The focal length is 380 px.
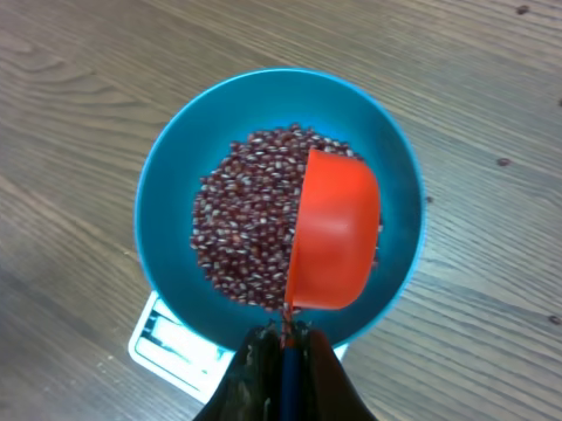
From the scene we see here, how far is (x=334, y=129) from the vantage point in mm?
262

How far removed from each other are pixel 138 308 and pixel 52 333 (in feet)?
0.266

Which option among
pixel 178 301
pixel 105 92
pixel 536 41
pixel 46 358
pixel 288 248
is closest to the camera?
pixel 178 301

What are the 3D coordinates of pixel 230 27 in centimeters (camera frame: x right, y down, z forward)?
(-4.7, -17.0, 35.2)

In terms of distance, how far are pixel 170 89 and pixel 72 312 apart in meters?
0.215

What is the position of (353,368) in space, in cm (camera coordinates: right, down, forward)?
(5.6, 12.3, 29.2)

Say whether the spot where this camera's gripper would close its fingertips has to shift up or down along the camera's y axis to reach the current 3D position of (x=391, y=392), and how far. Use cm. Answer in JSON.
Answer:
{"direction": "down", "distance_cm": 10.4}

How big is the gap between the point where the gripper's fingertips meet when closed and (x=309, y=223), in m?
0.044

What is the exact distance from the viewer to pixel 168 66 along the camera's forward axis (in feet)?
1.168

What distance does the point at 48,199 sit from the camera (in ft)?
1.159

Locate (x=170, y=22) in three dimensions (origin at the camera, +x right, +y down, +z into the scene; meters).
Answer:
(-0.104, -0.178, 0.363)

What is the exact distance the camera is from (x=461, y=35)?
0.317m

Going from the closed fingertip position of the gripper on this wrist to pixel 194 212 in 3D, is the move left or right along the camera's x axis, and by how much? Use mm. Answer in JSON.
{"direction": "left", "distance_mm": 65}

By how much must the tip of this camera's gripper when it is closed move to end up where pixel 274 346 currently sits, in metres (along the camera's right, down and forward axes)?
(-0.005, -0.006, -0.014)

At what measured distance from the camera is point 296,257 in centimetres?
12.7

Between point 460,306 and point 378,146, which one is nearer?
point 378,146

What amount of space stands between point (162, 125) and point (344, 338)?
0.250m

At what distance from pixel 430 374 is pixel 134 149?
1.023 feet

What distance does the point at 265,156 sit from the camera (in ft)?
0.881

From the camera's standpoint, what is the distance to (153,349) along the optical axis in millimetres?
301

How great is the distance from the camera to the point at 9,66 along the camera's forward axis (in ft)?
1.255

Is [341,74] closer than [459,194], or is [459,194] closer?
[459,194]

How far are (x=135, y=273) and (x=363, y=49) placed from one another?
277mm

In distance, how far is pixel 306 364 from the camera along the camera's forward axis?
0.244 ft

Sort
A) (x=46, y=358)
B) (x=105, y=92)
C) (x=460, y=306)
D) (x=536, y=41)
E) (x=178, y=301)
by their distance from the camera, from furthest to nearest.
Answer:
(x=105, y=92) > (x=46, y=358) > (x=536, y=41) > (x=460, y=306) > (x=178, y=301)

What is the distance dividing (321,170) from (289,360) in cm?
7.4
